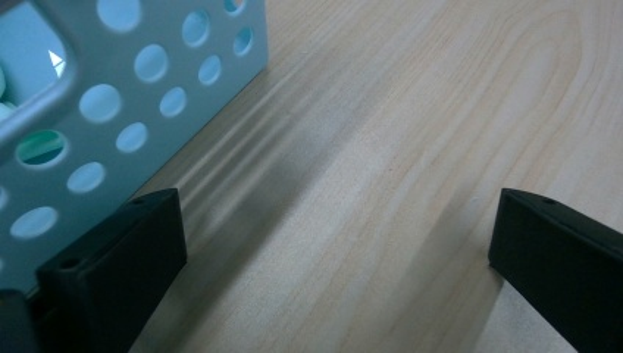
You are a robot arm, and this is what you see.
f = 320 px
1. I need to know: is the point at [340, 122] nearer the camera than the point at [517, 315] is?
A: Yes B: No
B: No
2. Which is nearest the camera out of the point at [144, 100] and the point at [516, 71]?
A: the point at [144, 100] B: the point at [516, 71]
A: the point at [144, 100]
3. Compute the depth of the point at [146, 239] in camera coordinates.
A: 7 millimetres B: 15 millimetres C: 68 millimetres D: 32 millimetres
C: 68 millimetres
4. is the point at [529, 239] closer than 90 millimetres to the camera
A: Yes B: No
A: Yes
